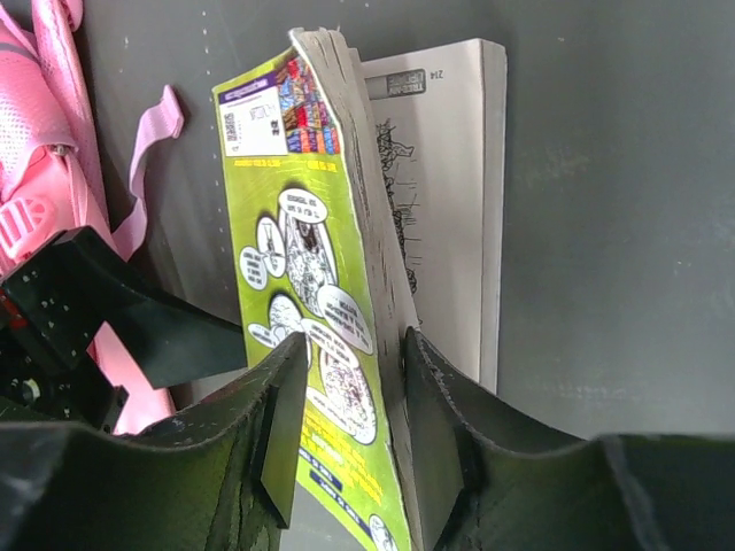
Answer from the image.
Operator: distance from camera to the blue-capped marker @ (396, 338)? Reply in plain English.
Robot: The camera can't see the blue-capped marker from here.
Operator: Find a book. Give the pixel, then the depth in centimetres.
Robot: (287, 264), 17.9 cm
